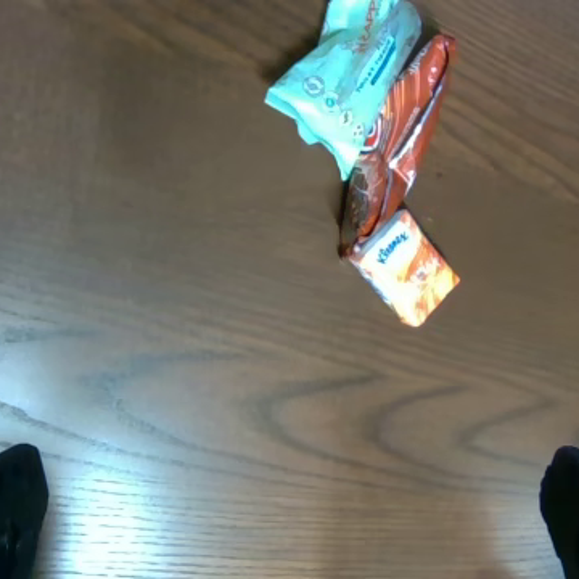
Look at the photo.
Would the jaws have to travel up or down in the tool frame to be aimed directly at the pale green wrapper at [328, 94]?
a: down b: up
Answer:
b
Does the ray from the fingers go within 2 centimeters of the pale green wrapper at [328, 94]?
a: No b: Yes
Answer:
a
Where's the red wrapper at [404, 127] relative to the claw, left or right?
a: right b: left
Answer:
a
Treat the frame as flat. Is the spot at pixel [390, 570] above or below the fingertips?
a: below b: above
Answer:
a
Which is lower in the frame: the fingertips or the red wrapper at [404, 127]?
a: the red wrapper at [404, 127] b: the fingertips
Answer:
b
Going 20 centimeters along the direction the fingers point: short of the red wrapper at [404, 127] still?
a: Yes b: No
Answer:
a
